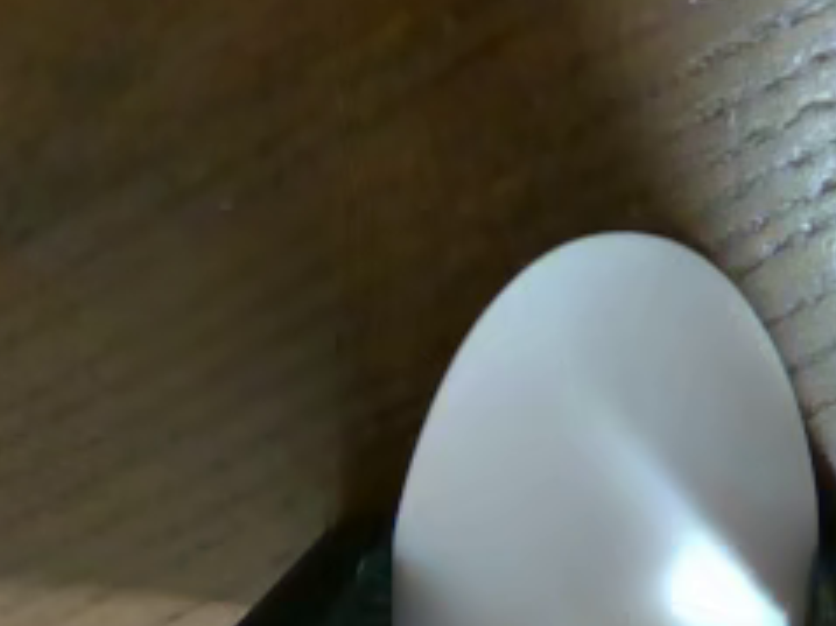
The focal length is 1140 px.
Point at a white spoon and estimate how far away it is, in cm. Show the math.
Pixel: (610, 484)
Edge pixels: (400, 515), (816, 515)
Size in the image = 816 - 400 = 416 px
True size ≈ 3.2 cm
Distance = focal length · true size / size in the image = 1140 · 3.2 / 416 = 8.8 cm
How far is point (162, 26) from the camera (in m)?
0.08
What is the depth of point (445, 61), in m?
0.08
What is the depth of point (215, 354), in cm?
8.8
